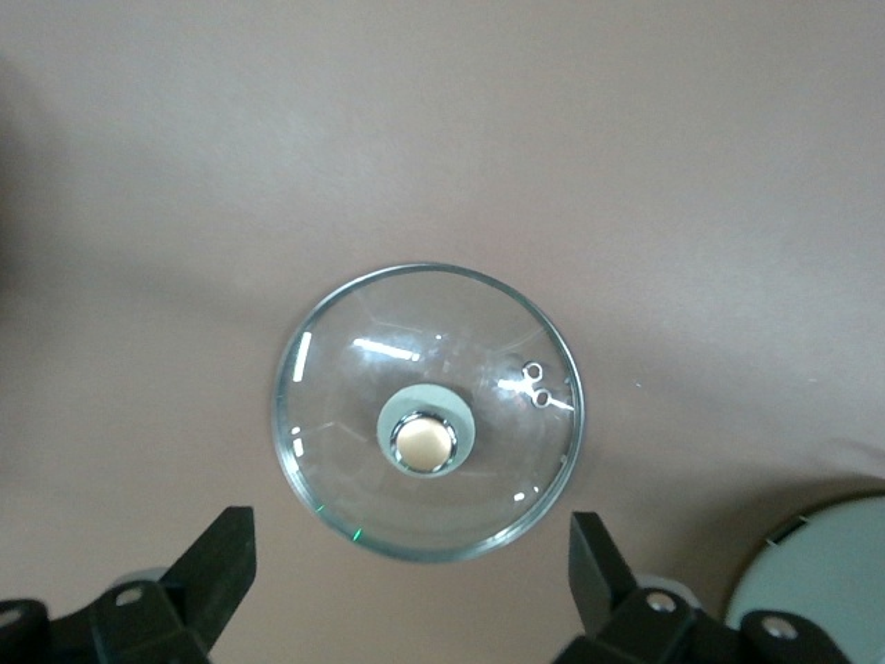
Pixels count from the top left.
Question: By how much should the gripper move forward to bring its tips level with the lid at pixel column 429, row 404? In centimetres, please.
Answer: 21.0 centimetres or so.

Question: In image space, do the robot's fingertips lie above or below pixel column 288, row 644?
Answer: The robot's fingertips appear above pixel column 288, row 644 in the picture.

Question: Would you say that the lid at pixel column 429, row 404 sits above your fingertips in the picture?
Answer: Yes.

